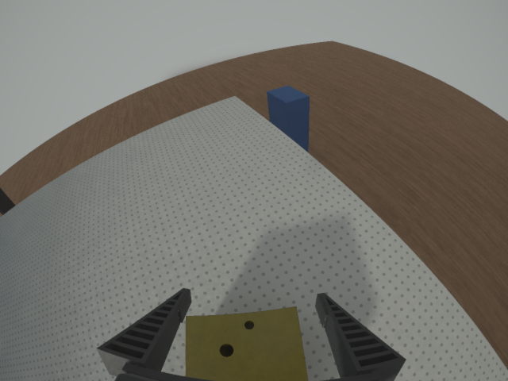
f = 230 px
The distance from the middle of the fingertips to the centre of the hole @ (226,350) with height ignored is 4.5 cm.
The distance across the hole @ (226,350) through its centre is 1.2 cm.
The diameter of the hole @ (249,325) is 0.8 cm.
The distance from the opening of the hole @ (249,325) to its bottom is 1.4 cm.
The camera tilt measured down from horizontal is 46 degrees.
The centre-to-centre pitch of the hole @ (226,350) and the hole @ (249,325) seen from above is 3.0 cm.
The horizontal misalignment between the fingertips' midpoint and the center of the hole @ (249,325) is 1.5 cm.
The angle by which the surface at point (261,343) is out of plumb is 90 degrees.
